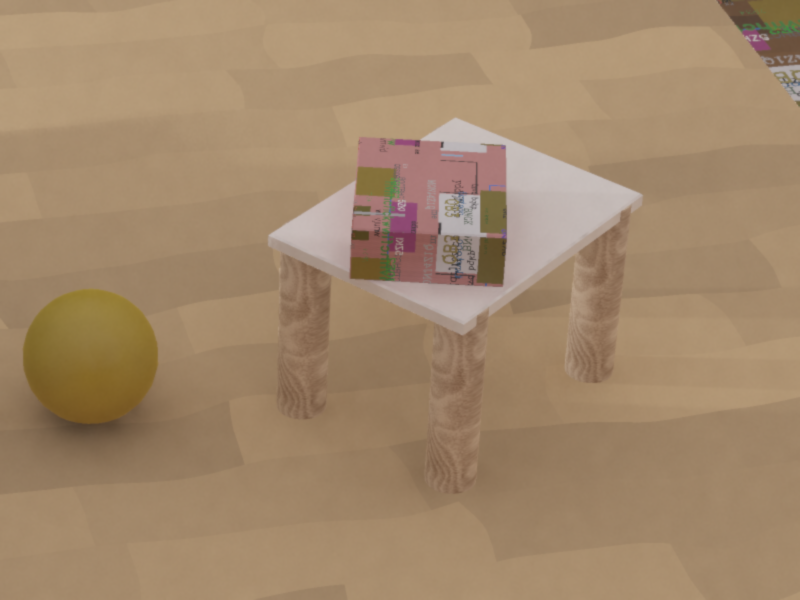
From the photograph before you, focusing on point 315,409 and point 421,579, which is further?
point 315,409

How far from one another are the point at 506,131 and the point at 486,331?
14.15 inches

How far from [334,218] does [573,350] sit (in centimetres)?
15.5

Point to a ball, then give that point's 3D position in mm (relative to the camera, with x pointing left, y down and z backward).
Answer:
(90, 356), at (149, 27, -1268)

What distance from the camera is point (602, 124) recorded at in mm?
1586

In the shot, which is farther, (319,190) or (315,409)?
(319,190)

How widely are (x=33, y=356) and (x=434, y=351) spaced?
198mm

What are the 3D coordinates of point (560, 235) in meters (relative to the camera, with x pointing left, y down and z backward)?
(-0.078, -0.031, -1.281)

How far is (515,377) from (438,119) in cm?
26.8

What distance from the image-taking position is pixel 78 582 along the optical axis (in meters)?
1.209

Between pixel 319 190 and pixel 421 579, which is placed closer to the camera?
pixel 421 579

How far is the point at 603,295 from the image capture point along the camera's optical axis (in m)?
1.331

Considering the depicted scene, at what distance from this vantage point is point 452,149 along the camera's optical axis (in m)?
1.289

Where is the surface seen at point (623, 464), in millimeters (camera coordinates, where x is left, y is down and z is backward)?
(-111, 81, -1304)

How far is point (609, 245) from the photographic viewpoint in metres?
1.314

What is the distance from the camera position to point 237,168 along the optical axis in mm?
1523

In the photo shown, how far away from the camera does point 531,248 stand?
4.168 ft

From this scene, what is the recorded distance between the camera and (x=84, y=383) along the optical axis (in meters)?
1.270
